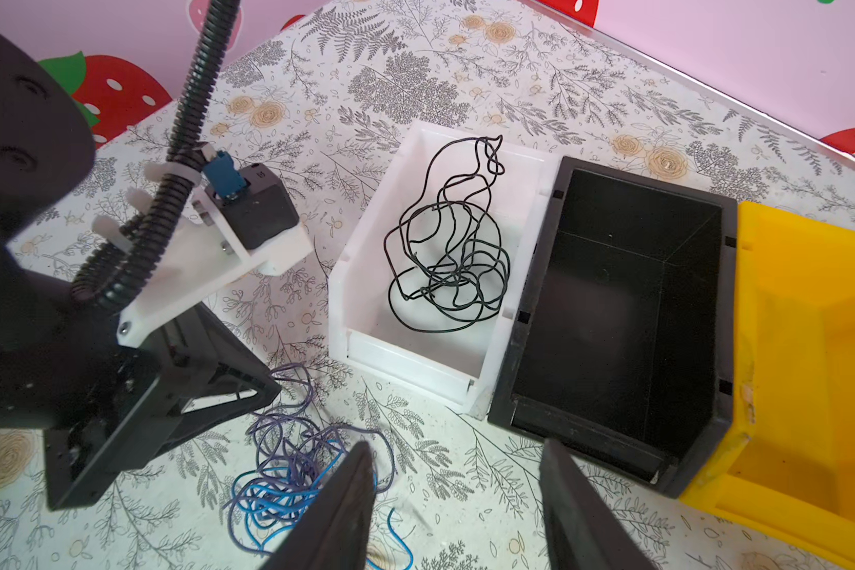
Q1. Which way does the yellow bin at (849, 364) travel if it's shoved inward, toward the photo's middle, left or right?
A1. left

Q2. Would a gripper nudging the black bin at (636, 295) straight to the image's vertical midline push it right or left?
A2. left

